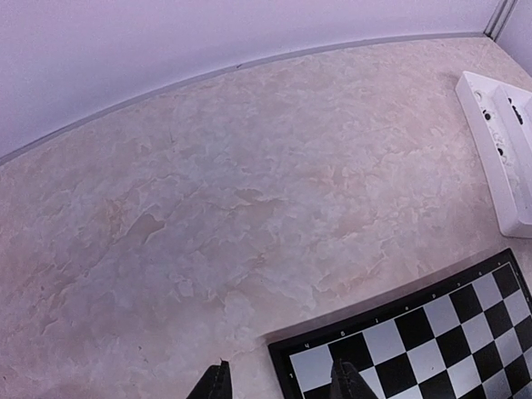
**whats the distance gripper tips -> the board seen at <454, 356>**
Around 23.0 centimeters

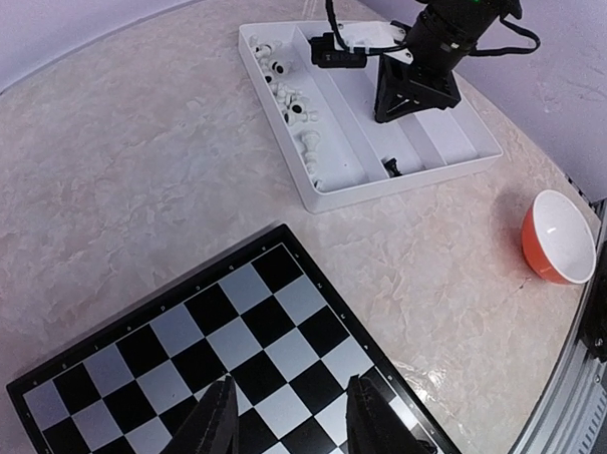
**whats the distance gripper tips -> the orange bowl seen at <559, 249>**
Around 42.2 centimeters

